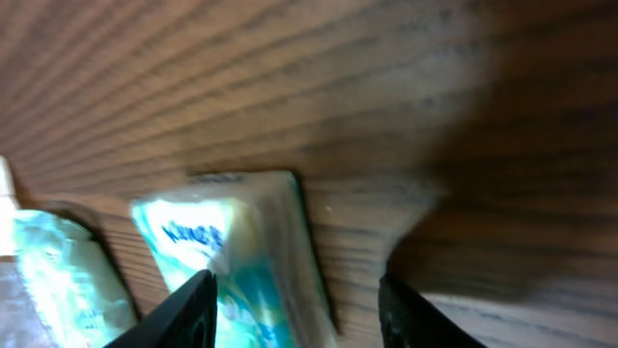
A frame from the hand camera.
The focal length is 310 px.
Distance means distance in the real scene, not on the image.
need distance the spot at pixel (367, 150) to the spot at pixel (600, 263)
Round it. Answer in a sentence.
They're about 6 centimeters apart.

Depth reading at the spot at pixel (590, 253)? Round it. Tell me briefly.
Roughly 7 centimeters from the viewpoint.

Guess how far the spot at pixel (600, 263) is from the lens. Round it. Answer in a sentence.
Its depth is about 7 centimeters.

How far back from the lens is the spot at pixel (367, 150)? Round it. Tell me briefly.
Looks like 8 centimeters.

Note to self: check how much farther the spot at pixel (230, 77) is from the camera than the spot at pixel (376, 36). Round it. Tell me briefly.
Approximately 2 centimeters.

5 centimeters: is the spot at pixel (297, 237) farther than that from the camera?
Yes

Distance from the spot at pixel (376, 36) to the spot at pixel (255, 259)? Round it. Tell me briefly.
Somewhere around 6 centimeters.

distance the spot at pixel (590, 253) and the spot at pixel (230, 77)
Round it. Answer in a sentence.
I'd say 10 centimeters.

